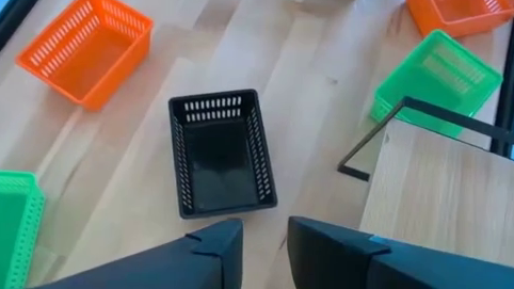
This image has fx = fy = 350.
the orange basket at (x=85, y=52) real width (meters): 0.157
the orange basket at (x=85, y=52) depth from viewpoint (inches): 20.2
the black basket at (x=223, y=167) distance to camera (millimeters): 473
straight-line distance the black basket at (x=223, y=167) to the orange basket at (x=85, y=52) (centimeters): 27.3
